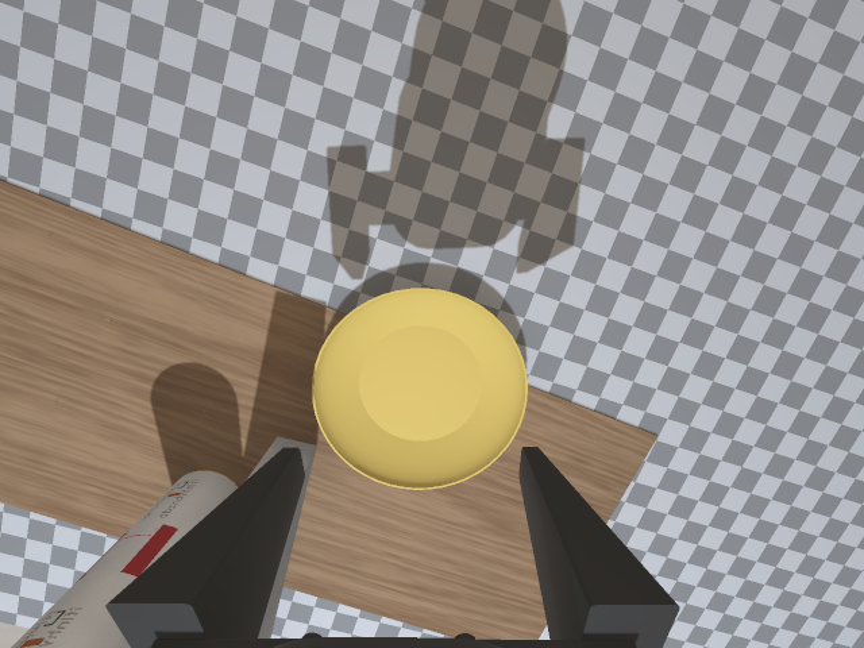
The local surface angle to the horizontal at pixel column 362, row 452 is 34 degrees.
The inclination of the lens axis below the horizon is 77 degrees.
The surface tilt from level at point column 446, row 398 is 0 degrees.
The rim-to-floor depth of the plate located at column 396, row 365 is 1.7 cm.
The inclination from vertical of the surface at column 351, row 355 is 64 degrees.
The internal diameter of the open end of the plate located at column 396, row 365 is 14.0 cm.
